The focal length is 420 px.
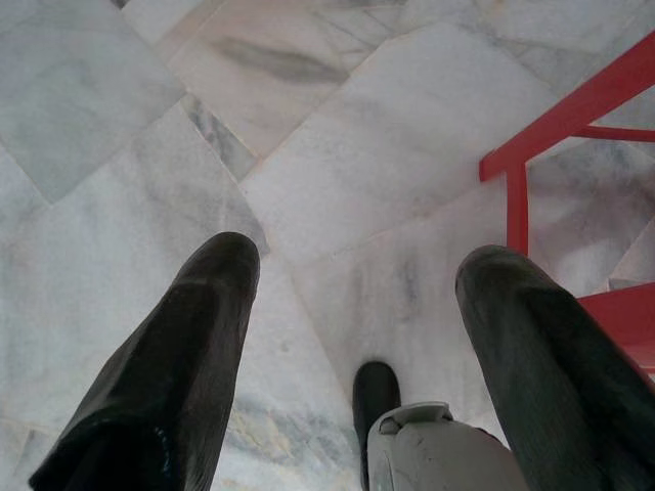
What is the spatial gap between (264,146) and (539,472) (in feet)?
2.315

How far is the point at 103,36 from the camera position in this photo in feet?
2.624

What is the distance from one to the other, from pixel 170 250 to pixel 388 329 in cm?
38.4

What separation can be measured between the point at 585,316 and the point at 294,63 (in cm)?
77.8

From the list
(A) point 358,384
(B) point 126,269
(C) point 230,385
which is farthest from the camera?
(B) point 126,269

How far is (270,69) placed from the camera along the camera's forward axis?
755 millimetres

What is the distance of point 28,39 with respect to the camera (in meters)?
0.820

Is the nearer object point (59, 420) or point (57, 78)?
point (59, 420)

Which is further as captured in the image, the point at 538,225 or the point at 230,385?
the point at 538,225

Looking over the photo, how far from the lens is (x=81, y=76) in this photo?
78.4 cm

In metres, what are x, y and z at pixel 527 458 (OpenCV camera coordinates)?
(0.034, 0.036, 0.072)

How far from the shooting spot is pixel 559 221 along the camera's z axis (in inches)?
26.44

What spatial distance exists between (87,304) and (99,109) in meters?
0.356

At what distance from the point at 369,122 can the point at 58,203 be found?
1.861 ft

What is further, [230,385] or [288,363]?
[288,363]

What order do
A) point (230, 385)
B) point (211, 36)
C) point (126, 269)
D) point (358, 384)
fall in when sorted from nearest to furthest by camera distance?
point (230, 385) → point (358, 384) → point (126, 269) → point (211, 36)

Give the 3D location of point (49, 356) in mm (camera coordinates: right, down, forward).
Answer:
(-464, 179, 687)

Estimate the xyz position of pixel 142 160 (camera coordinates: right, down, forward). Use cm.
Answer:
(-33.2, -15.7, 73.5)

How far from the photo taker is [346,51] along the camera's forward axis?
75.7cm

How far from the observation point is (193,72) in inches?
30.00

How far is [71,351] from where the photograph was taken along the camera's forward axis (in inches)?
27.01

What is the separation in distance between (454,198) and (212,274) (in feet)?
2.152

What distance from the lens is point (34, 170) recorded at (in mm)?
749
